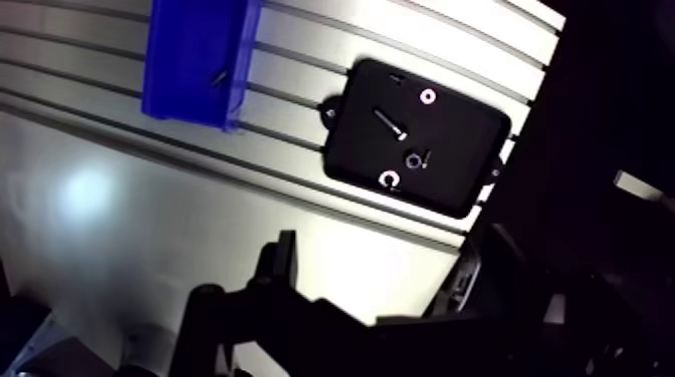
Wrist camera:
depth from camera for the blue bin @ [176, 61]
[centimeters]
42.1 centimeters
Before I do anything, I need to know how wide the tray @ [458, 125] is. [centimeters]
15.1 centimeters
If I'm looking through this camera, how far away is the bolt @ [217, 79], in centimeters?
42.8 centimeters
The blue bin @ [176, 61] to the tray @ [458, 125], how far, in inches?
13.7 inches
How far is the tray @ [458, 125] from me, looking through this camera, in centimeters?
44.1 centimeters
